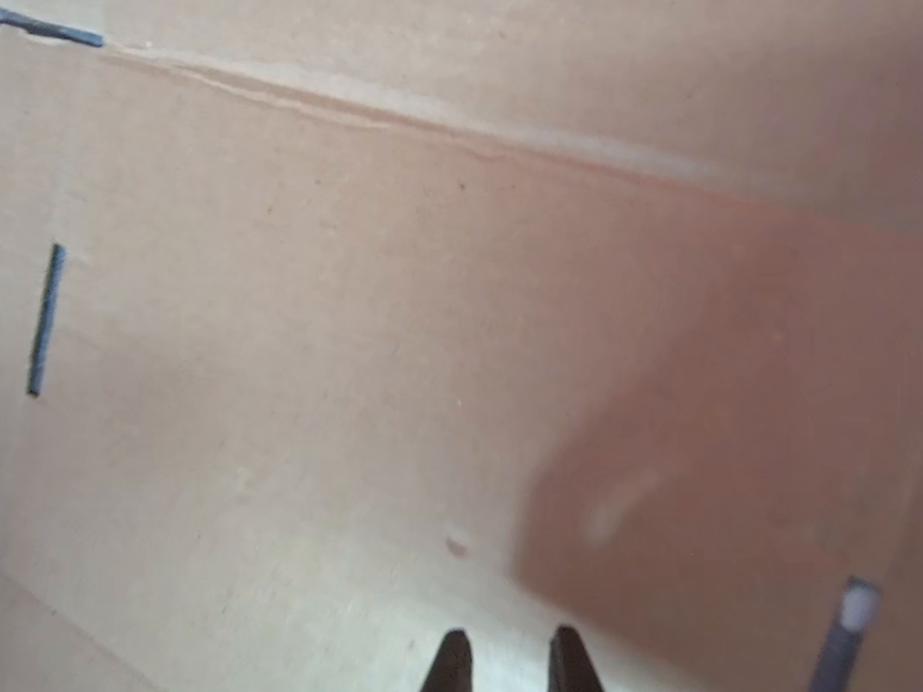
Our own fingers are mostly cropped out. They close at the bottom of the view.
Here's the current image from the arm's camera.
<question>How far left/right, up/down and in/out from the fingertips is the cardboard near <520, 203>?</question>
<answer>0.5 centimeters right; 5.9 centimeters up; 4.4 centimeters forward.</answer>
